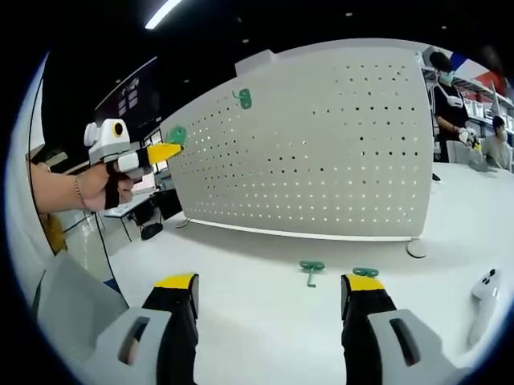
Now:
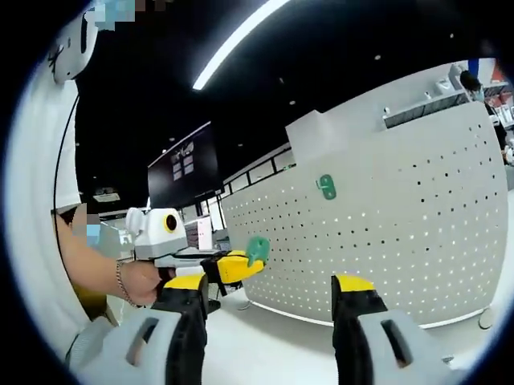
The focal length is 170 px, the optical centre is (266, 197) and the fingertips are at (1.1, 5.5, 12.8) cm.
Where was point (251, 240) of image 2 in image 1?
[172, 130]
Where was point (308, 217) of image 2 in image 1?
[228, 126]
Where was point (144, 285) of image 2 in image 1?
[96, 186]
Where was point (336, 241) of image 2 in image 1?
[251, 145]
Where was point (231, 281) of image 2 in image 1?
[156, 161]
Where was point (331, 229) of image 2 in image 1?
[246, 134]
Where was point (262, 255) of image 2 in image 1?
[180, 140]
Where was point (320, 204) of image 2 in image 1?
[239, 113]
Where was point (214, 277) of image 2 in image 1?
[143, 161]
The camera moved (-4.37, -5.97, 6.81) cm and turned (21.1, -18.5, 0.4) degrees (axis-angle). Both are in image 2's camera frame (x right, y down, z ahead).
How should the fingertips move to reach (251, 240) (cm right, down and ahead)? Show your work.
Match in image 1: (172, 130)
Lens distortion: too large to triangulate
Estimated depth ≈ 18.9 cm
Right of the camera ≈ -1.7 cm
Down from the camera ≈ 5.0 cm
From the fingertips = (right, down, depth) − fingertips = (-1.7, 5.0, 18.9) − (1.1, 5.5, 12.8) = (-2.8, -0.5, 6.1) cm
Would closing now pinch that exact spot? no
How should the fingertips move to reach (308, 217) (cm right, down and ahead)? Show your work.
Match in image 1: (228, 126)
Lens distortion: too large to triangulate
Estimated depth ≈ 32.1 cm
Right of the camera ≈ 8.2 cm
Down from the camera ≈ 4.0 cm
From the fingertips = (right, down, depth) − fingertips = (8.2, 4.0, 32.1) − (1.1, 5.5, 12.8) = (7.1, -1.5, 19.3) cm
Would closing now pinch that exact spot? no
